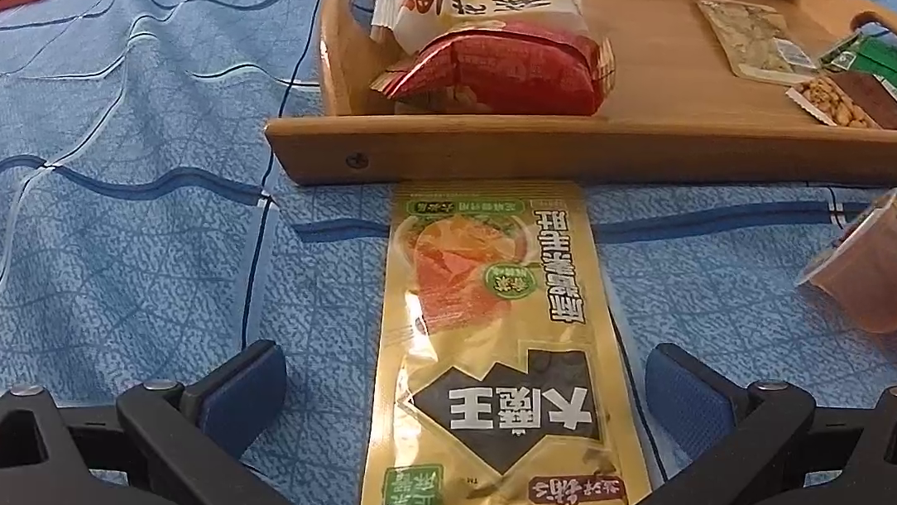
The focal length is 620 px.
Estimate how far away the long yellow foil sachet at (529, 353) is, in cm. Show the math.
Physical span ≈ 6.4 cm
Endpoints: (379, 347), (621, 358)
Apparent span = √((621 − 379)² + (358 − 347)²) = 242 px
Distance = focal length × physical span ÷ apparent span = 620 × 6.4 ÷ 242 = 16.4 cm
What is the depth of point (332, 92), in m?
0.22
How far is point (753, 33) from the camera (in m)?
0.33
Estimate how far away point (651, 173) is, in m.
0.22
